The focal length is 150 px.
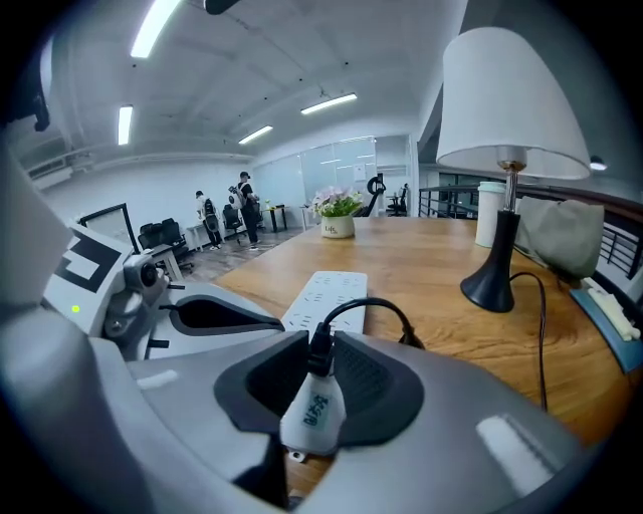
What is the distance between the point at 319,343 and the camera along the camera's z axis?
0.330ft

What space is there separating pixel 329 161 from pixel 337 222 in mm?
4102

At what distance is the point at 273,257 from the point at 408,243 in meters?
0.402

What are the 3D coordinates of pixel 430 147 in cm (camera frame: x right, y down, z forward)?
(343.1, -349.3, 355.6)

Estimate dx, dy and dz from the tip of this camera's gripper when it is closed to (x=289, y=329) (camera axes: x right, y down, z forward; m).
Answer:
(-0.026, 0.022, 0.041)

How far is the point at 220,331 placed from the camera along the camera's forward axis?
91 millimetres

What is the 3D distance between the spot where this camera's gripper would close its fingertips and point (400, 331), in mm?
116

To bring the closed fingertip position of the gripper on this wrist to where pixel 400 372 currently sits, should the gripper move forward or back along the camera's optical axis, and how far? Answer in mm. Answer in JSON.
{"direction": "back", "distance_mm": 56}

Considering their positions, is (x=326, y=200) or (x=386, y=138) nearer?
(x=326, y=200)

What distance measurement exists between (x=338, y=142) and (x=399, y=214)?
2660 mm

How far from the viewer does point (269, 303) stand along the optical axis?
23.8cm

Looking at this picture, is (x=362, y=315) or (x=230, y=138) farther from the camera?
(x=230, y=138)

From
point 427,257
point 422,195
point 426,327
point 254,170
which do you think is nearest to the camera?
point 426,327

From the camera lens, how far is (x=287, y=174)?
169.31 inches

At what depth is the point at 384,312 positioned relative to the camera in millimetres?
190

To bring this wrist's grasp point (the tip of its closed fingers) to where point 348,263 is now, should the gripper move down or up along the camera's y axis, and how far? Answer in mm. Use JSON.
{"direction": "up", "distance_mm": 39}

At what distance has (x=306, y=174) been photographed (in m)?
4.094

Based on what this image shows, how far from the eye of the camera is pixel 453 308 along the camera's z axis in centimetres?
16.8

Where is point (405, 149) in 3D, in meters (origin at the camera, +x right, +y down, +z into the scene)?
(2.250, -2.925, 3.279)

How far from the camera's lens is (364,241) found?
47.4cm

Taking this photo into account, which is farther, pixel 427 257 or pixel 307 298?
pixel 427 257

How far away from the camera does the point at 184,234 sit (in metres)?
3.232

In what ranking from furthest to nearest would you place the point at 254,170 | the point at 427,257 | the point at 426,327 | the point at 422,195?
the point at 254,170 → the point at 422,195 → the point at 427,257 → the point at 426,327

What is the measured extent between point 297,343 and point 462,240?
564mm

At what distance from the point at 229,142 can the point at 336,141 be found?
131.85 inches

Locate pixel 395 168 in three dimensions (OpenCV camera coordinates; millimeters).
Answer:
(2069, -2519, 3678)

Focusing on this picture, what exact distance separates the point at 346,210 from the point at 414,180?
13.184 ft
